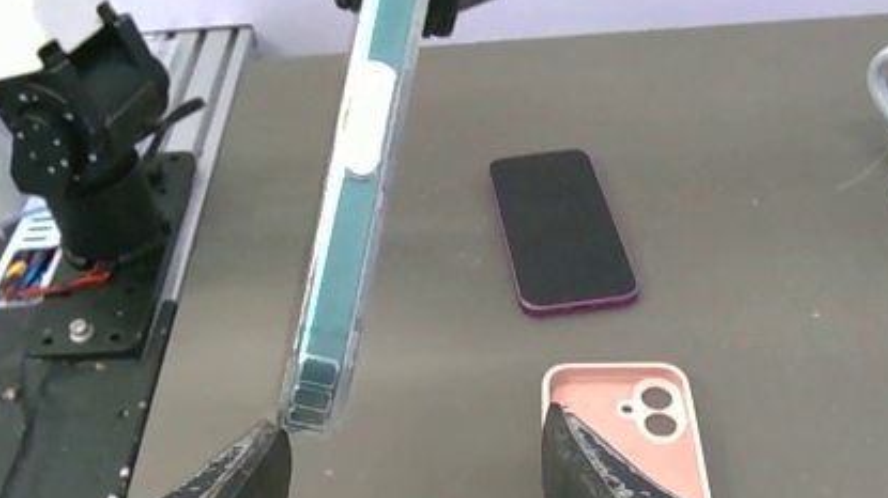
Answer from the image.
[request] left or right of the jaws: the phone case at x=636, y=405
[reply] My answer: right.
[request] How much approach distance remains between the fingertips and the phone case at x=636, y=405, in m? A rough figure will do.
[reply] 0.17 m more.
